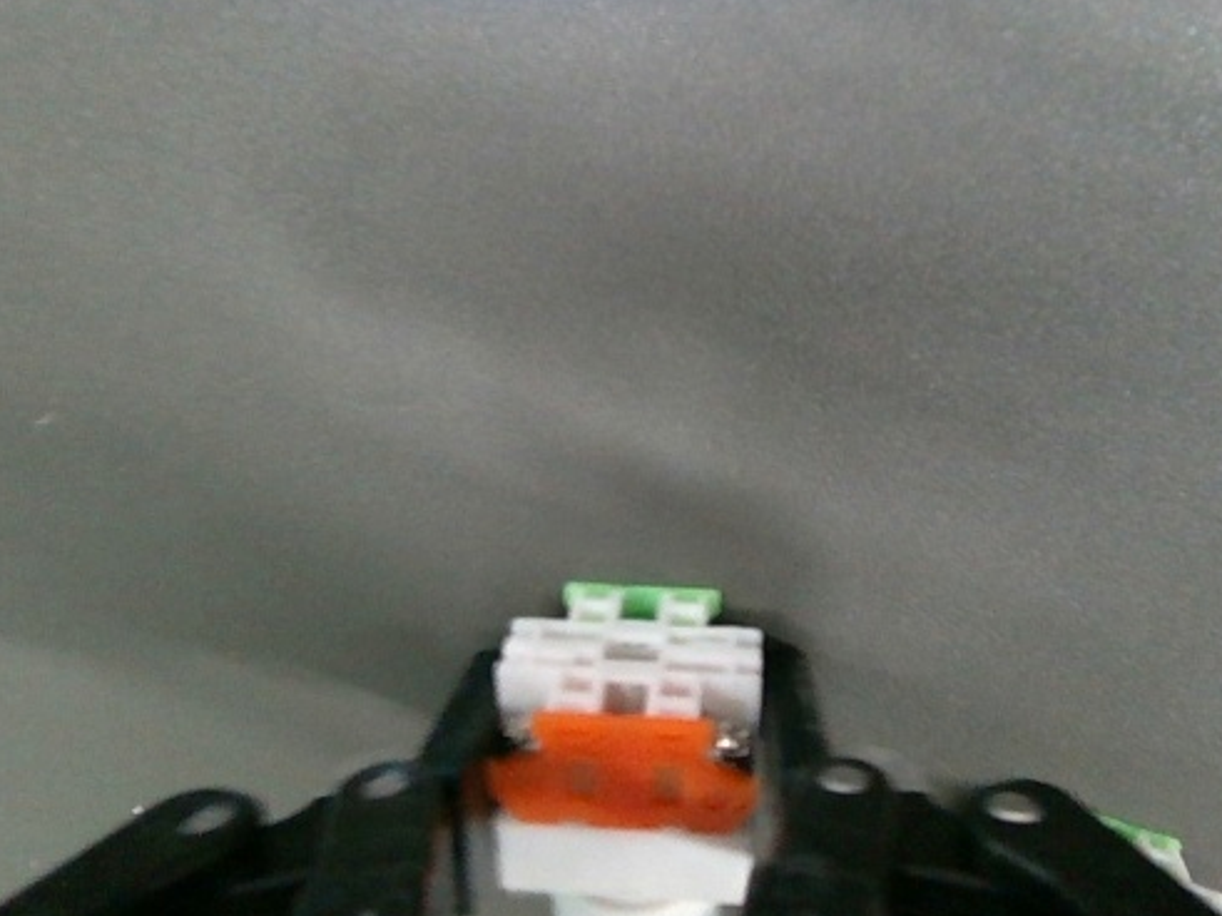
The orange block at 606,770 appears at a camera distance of 12.9 cm.
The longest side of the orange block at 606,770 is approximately 3.6 cm.
